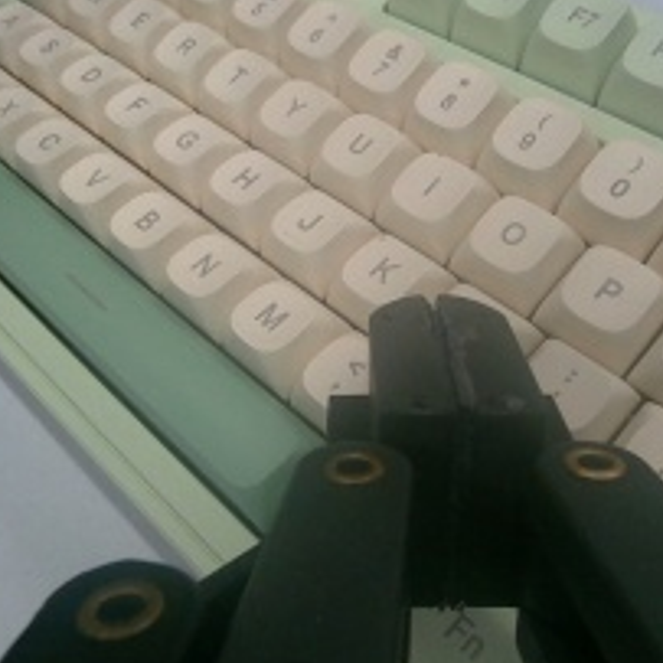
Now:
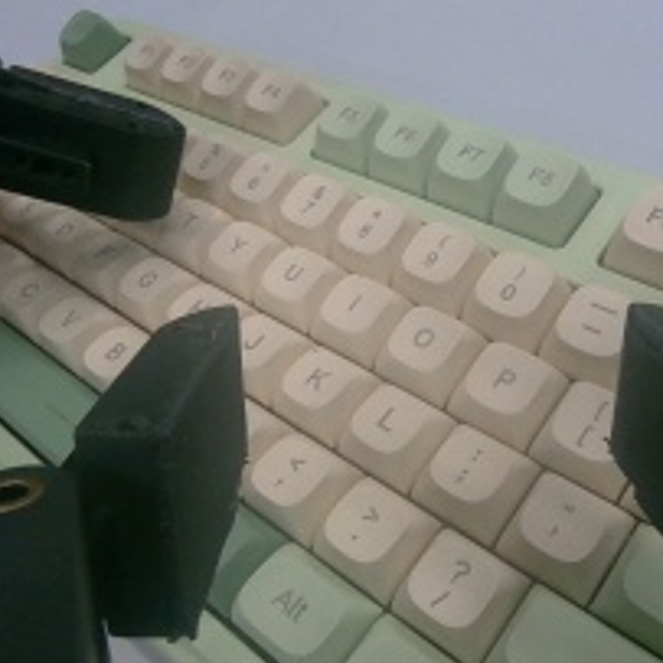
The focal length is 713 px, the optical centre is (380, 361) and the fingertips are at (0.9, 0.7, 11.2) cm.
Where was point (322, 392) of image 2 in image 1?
[388, 287]
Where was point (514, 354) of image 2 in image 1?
[621, 262]
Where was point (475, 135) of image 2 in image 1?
out of view
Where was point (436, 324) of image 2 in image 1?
[528, 220]
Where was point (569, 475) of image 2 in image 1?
out of view
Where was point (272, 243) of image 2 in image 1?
[335, 108]
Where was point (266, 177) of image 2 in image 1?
[331, 30]
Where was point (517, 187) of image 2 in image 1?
[637, 64]
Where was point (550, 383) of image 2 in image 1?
out of view
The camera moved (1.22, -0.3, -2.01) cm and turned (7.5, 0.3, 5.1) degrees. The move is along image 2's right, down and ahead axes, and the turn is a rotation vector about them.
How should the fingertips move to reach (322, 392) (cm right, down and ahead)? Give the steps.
Same point in image 1: (388, 287)
Lens distortion: small
Corrected for the turn = (388, 287) rotated by (-7.5, -0.3, -5.1) degrees = (382, 380)
Parallax in x = 382 - 322 = 60 px
Pixels from centre = 382 - 380 = 2 px
Depth = (focal length · move right - pixels from centre · move ahead) / parallax = (713 · 1.22 - 2 · (-2.01)) / 60 = (869.86 - (-4.02)) / 60 = 873.88 / 60 = 14.6 cm
Right of the camera = (x - centre x) · depth / focal length = (322 - 380) · 14.6 / 713 = -1.2 cm
Down from the camera = (y - centre y) · depth / focal length = (392 - 361) · 14.6 / 713 = 0.6 cm
Offset = (right, down, depth) - fingertips = (-1.2, 0.6, 14.6) - (0.9, 0.7, 11.2) = (-2.1, -0.1, 3.4) cm
Between the fingers? no
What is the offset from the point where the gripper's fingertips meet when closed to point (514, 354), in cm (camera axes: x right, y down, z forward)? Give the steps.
Same point in image 1: (621, 262)
Lens distortion: small
Corrected for the turn = (621, 262) rotated by (-7.5, -0.3, -5.1) degrees = (609, 335)
Parallax in x = 609 - 514 = 95 px
Pixels from centre = 609 - 380 = 229 px
Depth = (focal length · move right - pixels from centre · move ahead) / parallax = (713 · 1.22 - 229 · (-2.01)) / 95 = (869.86 - (-460.29)) / 95 = 1330.15 / 95 = 14.0 cm
Right of the camera = (x - centre x) · depth / focal length = (514 - 380) · 14.0 / 713 = 2.6 cm
Down from the camera = (y - centre y) · depth / focal length = (354 - 361) · 14.0 / 713 = -0.1 cm
Offset = (right, down, depth) - fingertips = (2.6, -0.1, 14.0) - (0.9, 0.7, 11.2) = (1.7, -0.8, 2.8) cm
Between the fingers? no
